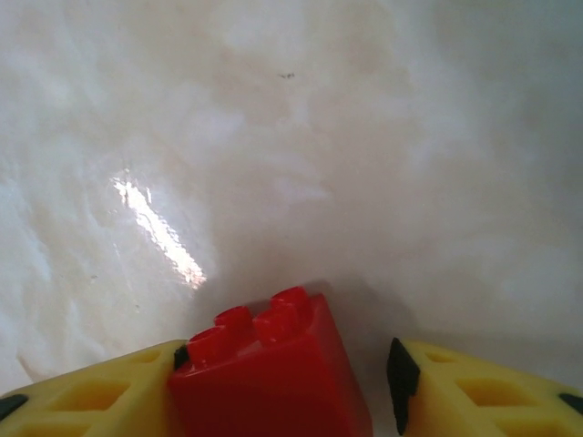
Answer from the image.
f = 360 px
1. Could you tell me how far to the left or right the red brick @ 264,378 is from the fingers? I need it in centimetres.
left 0.6 centimetres
